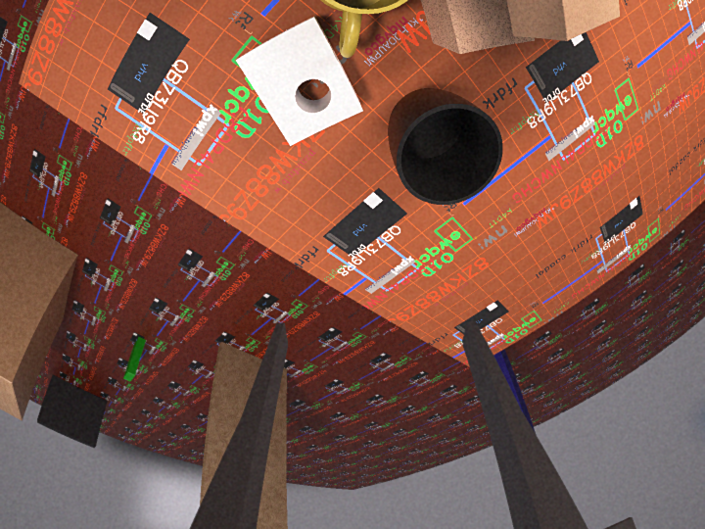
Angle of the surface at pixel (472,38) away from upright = 90 deg
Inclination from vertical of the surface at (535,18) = 32 deg
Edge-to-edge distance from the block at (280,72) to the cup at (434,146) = 1 in
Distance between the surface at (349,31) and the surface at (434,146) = 7 in
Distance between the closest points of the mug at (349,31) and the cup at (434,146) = 3 in
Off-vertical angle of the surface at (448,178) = 4 deg
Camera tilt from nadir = 43 deg
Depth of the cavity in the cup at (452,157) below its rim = 3 in
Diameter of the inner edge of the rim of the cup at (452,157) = 3 in
